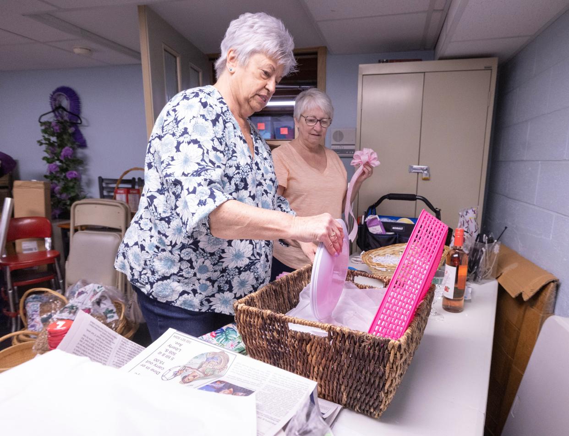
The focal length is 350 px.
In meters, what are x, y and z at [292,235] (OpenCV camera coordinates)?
(0.02, 0.04, 0.72)

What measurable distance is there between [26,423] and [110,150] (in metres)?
3.58

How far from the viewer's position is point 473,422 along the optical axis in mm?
641

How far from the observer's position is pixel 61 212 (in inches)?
133

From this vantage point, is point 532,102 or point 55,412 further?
point 532,102

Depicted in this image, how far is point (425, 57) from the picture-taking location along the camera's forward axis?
273 centimetres

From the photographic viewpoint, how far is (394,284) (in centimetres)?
67

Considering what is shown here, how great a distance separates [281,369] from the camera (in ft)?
2.03

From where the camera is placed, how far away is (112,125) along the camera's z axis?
3.50 metres

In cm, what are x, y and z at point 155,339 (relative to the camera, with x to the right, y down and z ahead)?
(-39, 37, 107)

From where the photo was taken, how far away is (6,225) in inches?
84.0

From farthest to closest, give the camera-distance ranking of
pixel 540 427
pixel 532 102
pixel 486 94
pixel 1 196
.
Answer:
1. pixel 1 196
2. pixel 486 94
3. pixel 532 102
4. pixel 540 427

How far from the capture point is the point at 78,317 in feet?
2.10

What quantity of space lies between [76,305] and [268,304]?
1.44 meters

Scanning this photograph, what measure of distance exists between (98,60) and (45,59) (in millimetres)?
457

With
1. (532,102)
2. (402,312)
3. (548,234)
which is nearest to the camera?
(402,312)

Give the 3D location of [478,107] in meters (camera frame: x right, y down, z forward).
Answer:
(1.23, -0.69, 2.21)

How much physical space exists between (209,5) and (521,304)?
2.25m

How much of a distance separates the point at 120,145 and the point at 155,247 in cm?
303

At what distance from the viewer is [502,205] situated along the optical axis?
88.0 inches

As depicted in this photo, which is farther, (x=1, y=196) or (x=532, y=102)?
(x=1, y=196)

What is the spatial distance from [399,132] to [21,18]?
253 centimetres

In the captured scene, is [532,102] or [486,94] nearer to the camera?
[532,102]
